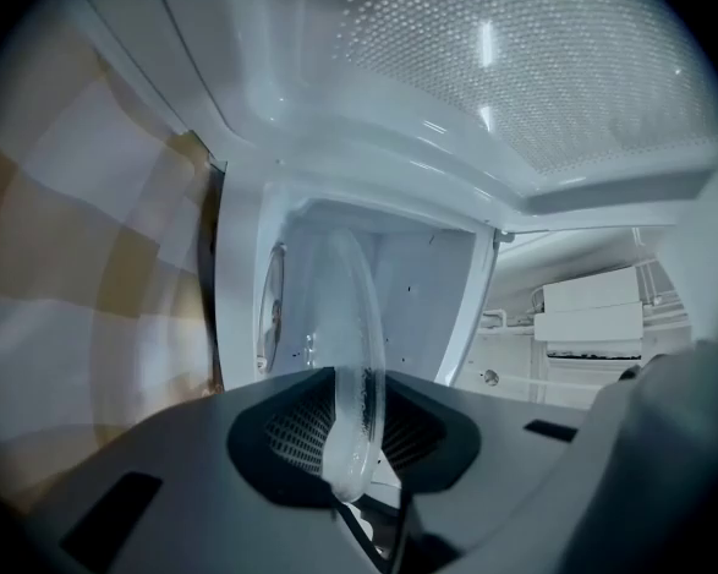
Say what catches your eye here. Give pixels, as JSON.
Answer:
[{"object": "thick glass plate", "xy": [354, 388]}]

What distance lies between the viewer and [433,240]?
209 mm

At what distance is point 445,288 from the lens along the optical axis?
188 mm

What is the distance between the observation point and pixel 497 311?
178.3 centimetres

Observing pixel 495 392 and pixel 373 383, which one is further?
pixel 495 392

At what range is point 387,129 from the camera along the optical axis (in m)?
0.062

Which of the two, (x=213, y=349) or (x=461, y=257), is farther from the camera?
(x=461, y=257)

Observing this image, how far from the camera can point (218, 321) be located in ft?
0.366

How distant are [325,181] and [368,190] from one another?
0.092ft

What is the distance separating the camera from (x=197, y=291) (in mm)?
103

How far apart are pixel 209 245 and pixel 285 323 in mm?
278

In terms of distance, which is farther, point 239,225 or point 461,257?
point 461,257

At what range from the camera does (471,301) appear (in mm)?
165

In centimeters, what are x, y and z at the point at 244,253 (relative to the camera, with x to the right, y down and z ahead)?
(-7.4, -2.1, 10.5)

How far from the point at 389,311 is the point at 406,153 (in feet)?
0.949

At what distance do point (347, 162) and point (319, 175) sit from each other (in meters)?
0.021

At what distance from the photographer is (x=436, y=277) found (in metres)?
0.208

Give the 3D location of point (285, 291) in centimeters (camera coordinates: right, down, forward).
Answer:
(-15.0, 1.0, 36.0)
